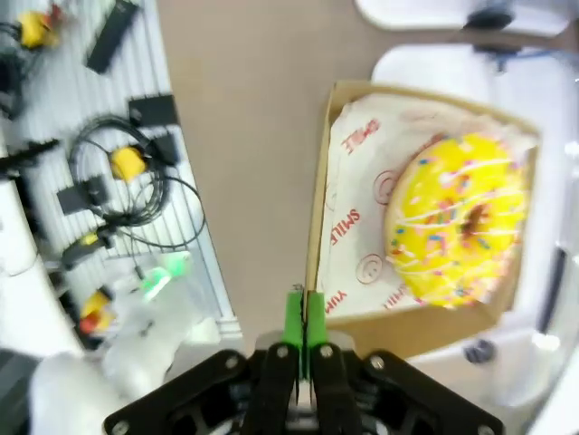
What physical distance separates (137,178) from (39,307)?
18.75 inches

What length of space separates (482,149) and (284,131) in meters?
0.280

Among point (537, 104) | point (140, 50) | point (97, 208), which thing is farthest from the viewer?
point (97, 208)

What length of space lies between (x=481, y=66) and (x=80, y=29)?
68.9 centimetres

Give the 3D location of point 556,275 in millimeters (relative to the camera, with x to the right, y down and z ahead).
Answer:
(234, 45, 218)

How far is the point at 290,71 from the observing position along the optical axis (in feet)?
1.183

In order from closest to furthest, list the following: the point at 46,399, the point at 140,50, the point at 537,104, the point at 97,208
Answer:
the point at 46,399 < the point at 537,104 < the point at 140,50 < the point at 97,208

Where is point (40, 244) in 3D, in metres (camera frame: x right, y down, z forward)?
(-0.630, 0.049, 0.659)

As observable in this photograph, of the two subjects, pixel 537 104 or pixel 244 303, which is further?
pixel 244 303

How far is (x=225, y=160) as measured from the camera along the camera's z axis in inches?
16.23

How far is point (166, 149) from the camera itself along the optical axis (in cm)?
54.6

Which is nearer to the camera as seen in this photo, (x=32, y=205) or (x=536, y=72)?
(x=536, y=72)

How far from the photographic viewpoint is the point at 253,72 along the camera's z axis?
36.4 centimetres

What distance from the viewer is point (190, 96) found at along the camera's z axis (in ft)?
1.254

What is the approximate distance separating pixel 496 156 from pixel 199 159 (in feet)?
1.167

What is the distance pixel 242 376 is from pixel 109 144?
60.1 centimetres

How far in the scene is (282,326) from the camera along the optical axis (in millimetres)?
508

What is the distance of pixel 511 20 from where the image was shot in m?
0.251

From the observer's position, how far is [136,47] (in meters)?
0.489

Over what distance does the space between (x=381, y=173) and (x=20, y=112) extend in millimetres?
794

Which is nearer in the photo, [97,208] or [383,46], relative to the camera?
[383,46]

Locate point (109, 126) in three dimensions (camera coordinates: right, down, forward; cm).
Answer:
(-33.1, -18.0, 52.1)

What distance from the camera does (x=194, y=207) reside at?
0.601 m
